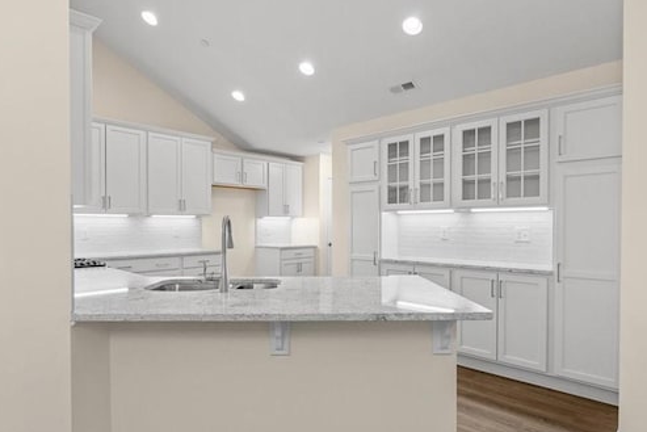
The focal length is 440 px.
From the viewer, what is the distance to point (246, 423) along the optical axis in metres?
2.03

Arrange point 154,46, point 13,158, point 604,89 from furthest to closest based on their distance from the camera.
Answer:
point 154,46, point 604,89, point 13,158

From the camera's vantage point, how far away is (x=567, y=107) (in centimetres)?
342

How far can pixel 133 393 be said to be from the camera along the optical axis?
6.60ft

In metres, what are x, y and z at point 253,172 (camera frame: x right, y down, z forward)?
(-1.03, -0.63, 6.53)

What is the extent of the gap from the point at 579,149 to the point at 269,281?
2.50 meters

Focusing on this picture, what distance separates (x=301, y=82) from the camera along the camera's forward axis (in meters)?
4.98

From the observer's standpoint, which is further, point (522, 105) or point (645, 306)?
point (522, 105)

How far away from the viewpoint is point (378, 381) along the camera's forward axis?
2051 mm

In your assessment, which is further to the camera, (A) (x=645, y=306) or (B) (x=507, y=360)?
(B) (x=507, y=360)

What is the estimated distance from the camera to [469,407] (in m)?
3.05

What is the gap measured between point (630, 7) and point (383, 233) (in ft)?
9.46

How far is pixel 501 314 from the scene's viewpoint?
371 centimetres

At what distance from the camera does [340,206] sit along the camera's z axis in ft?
18.2

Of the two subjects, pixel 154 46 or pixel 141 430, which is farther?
pixel 154 46

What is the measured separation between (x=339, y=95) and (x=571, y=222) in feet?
9.02

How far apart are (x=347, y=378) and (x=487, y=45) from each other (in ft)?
9.85

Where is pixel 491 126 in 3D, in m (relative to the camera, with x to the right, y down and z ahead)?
(1.47, -0.78, 3.91)

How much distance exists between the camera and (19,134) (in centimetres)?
155

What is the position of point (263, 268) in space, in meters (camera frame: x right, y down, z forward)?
(-0.93, 0.82, 6.77)

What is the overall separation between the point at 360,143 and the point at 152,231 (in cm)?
288

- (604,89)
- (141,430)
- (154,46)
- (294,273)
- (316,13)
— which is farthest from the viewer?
(294,273)

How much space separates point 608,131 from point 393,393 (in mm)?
2497
